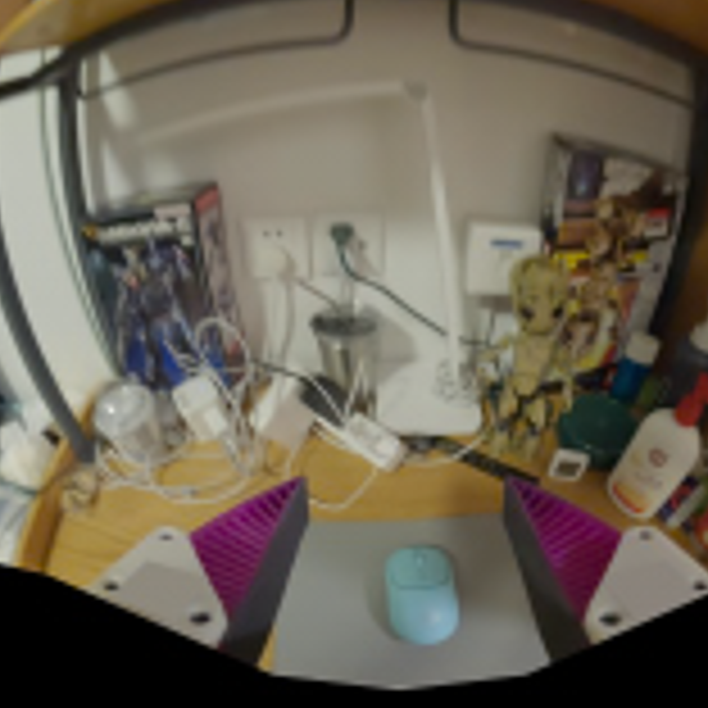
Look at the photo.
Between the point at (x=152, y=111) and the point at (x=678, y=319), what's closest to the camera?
point at (x=152, y=111)
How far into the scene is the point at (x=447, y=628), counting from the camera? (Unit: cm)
28.0
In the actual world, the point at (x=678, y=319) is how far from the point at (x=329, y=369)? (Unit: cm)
54.1
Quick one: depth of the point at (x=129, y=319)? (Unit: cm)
49.1
